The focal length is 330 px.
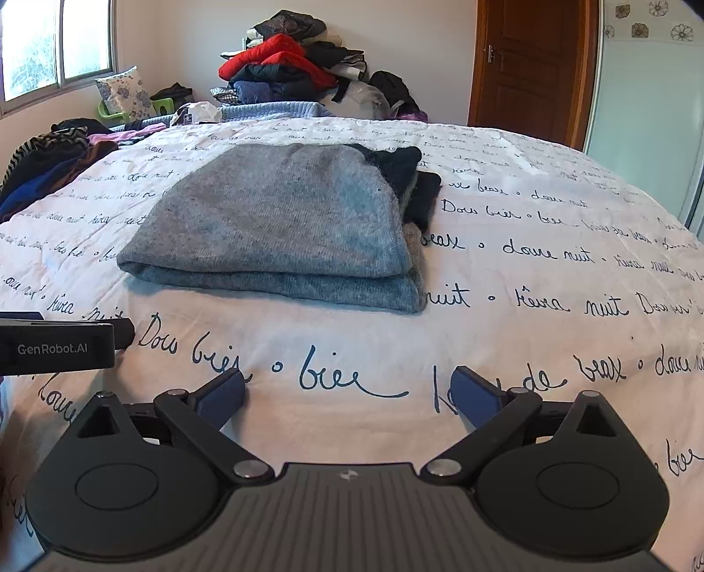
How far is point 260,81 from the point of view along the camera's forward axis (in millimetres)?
1536

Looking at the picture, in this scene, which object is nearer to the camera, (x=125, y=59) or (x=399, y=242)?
(x=399, y=242)

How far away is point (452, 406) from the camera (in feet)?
0.443

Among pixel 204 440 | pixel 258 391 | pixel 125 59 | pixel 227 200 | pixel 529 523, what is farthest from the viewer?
pixel 125 59

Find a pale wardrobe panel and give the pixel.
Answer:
[651, 110]

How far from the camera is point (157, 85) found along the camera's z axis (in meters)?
2.102

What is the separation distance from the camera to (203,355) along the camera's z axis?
156mm

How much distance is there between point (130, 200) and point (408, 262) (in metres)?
0.355

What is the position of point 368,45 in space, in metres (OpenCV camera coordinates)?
(0.140, -1.810, 1.902)

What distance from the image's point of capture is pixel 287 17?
1493 mm

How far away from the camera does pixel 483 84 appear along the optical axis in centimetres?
190.8

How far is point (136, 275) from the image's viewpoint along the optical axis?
0.201 meters

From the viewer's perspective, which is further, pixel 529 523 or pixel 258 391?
pixel 258 391

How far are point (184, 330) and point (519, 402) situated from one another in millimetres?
166

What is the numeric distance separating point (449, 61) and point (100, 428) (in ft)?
8.680

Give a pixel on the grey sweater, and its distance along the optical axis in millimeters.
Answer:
(282, 220), 213 millimeters

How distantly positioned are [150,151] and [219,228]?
0.494 metres

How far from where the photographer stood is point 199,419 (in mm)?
73

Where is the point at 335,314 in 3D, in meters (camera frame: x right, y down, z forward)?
(-0.007, 0.011, 0.178)
